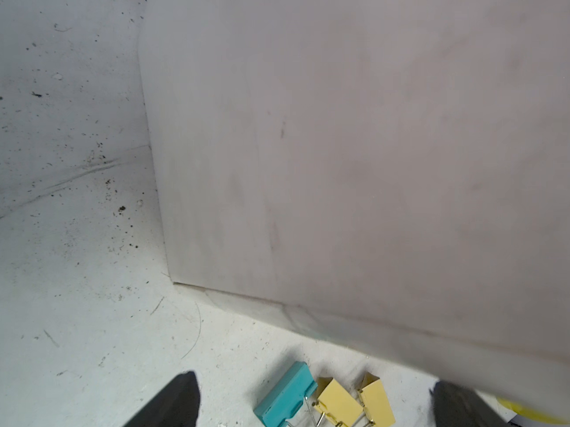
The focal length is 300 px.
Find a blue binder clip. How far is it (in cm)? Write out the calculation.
Position in the image: (282, 402)
Opposite edges: (273, 387), (299, 408)
Size in pixels = sqrt((299 - 273)^2 + (408 - 387)^2) = 33 px
Real size ≈ 2.8 cm
Distance from the camera = focal length * real size / size in pixels = 300 * 2.8 / 33 = 25.5 cm
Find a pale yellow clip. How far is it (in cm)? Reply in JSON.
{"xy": [373, 395], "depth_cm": 30.5}
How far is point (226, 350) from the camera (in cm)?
22.9
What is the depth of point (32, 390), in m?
0.16
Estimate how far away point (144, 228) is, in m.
0.20
